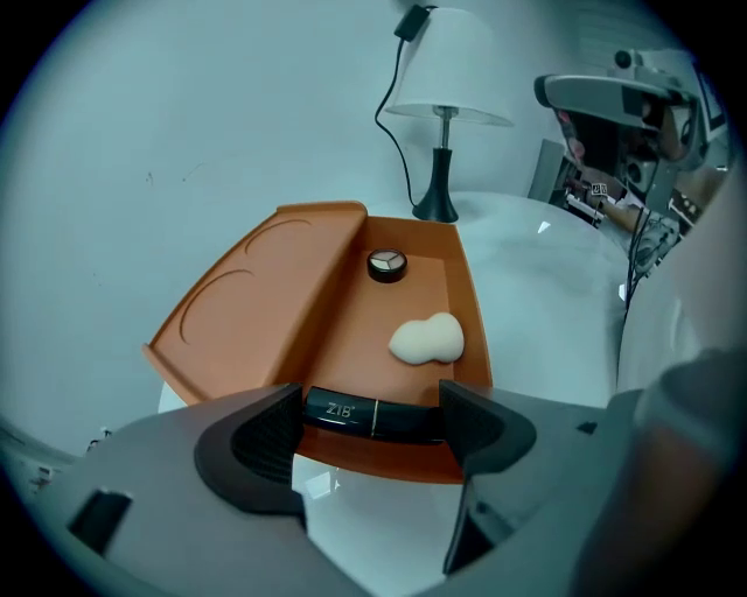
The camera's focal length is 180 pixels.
estimated width of the round compact: 4.5 centimeters
